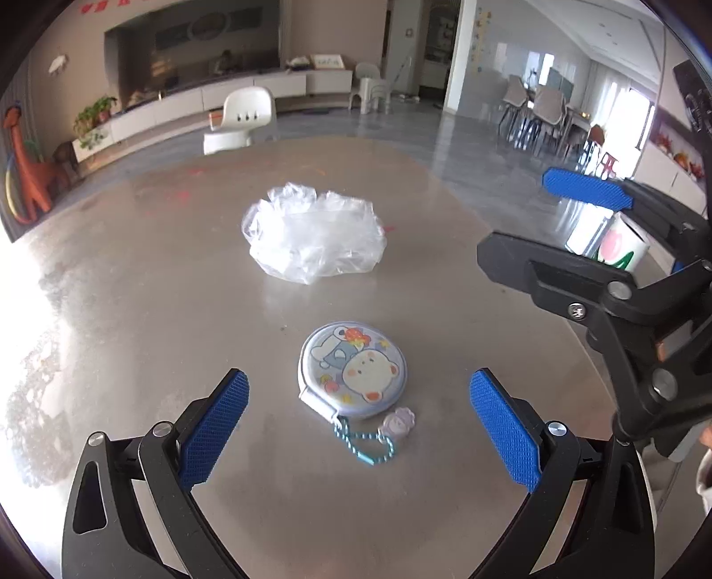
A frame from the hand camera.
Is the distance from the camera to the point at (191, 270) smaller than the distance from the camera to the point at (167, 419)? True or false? False.
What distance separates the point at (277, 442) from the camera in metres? 0.12
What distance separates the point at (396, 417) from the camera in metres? 0.13
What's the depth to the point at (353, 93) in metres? 2.09
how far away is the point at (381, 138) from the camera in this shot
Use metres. 1.65
